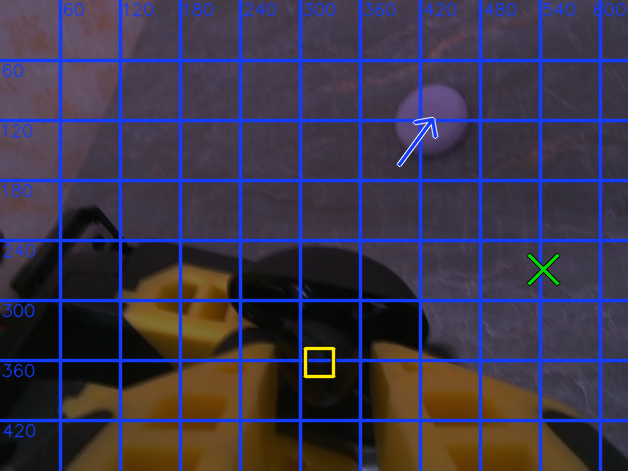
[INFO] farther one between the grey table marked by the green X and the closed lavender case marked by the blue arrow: The closed lavender case
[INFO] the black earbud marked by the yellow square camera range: 8.7 cm
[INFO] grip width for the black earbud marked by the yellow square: 1.9 cm
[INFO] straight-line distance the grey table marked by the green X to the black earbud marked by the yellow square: 20.2 cm
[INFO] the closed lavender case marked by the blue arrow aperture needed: 4.9 cm
